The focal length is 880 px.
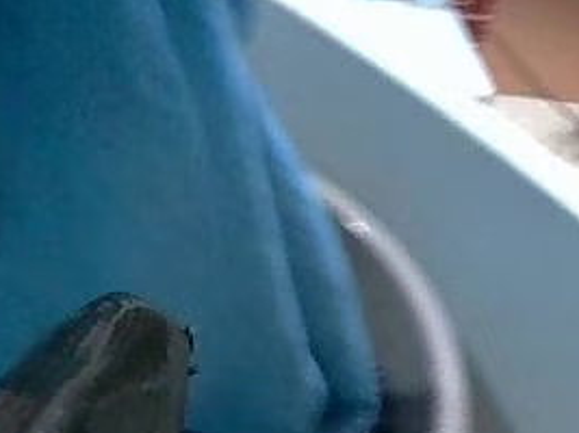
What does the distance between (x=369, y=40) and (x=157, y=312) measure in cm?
39.3

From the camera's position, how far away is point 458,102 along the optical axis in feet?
1.430

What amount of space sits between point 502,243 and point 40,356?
1.148ft

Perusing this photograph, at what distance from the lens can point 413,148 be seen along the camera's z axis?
44.1 centimetres

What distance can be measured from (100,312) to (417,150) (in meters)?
0.361

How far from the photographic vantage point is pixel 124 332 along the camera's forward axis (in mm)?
87

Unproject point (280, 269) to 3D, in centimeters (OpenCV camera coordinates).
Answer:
(-0.2, 1.5, 25.3)

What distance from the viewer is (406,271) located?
1.357ft

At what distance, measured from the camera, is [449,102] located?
17.00 inches

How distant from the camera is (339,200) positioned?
17.63 inches

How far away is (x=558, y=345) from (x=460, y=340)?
0.184 ft

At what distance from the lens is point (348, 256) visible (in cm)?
43.7

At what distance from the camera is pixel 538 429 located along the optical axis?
40.9cm

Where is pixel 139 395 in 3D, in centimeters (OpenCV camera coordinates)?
(-1.4, 1.7, 8.6)

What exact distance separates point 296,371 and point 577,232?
171 millimetres

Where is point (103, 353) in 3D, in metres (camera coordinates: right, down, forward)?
(-0.017, 0.013, 0.082)

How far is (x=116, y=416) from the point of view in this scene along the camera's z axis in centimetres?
7.9

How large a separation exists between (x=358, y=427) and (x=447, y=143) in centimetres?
16.5
